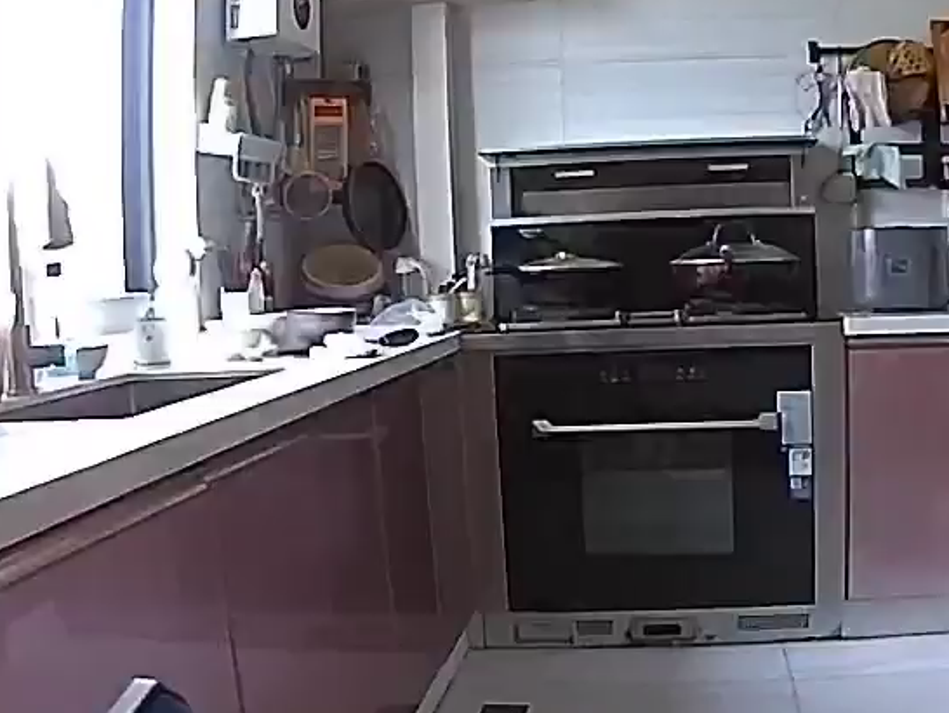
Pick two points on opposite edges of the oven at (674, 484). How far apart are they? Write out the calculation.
Actual size ≈ 83.9 cm
Opposite edges: (495, 489), (842, 480)
Size in the image = √((842 - 495)² + (489 - 480)²) = 347 px
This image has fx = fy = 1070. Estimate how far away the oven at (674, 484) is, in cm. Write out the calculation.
Distance = focal length × actual size / size in the image = 1070 × 83.9 / 347 = 258.7 cm
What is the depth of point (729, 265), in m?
2.622
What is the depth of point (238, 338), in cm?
209.9
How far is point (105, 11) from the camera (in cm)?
216.2
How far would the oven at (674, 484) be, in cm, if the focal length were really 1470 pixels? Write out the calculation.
Distance = focal length × actual size / size in the image = 1470 × 83.9 / 347 = 355.4 cm
